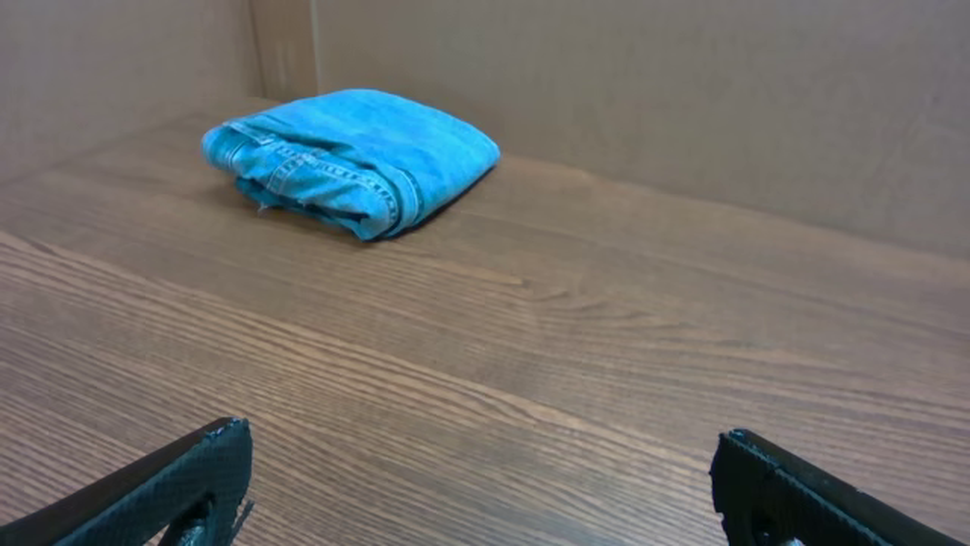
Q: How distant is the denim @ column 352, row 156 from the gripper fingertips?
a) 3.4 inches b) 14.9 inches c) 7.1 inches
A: b
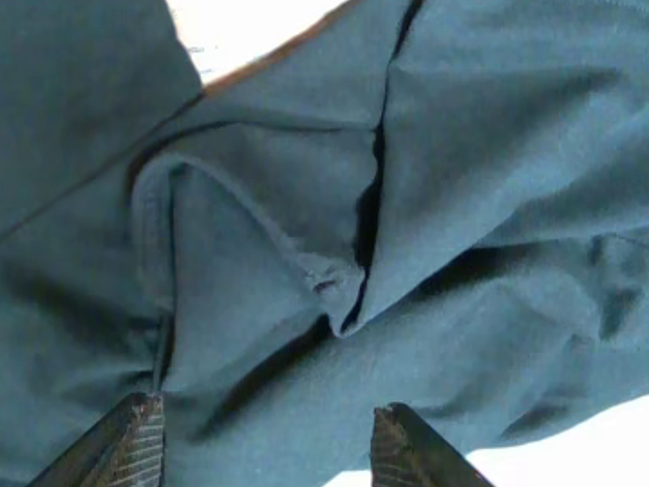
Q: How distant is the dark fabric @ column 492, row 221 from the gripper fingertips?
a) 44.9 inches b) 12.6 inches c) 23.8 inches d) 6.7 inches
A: d
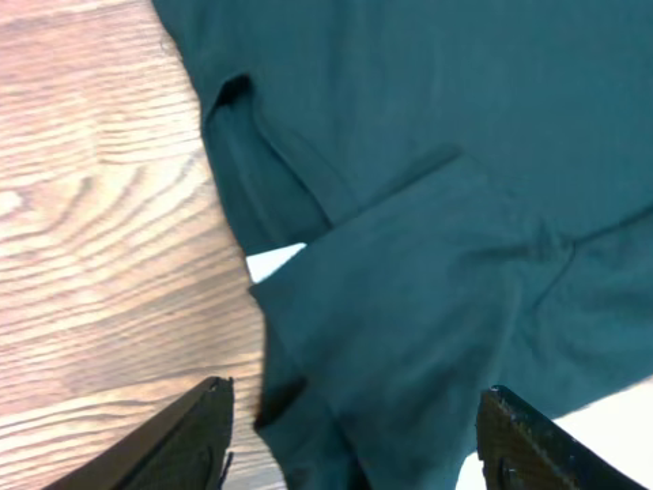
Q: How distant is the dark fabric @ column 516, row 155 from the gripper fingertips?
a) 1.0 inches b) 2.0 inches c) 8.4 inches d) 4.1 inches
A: c
